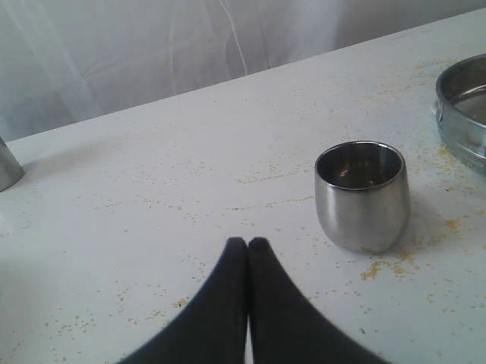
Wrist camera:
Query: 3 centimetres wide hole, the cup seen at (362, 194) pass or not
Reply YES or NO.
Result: NO
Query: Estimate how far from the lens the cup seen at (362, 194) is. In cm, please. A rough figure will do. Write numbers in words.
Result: Twenty-seven centimetres
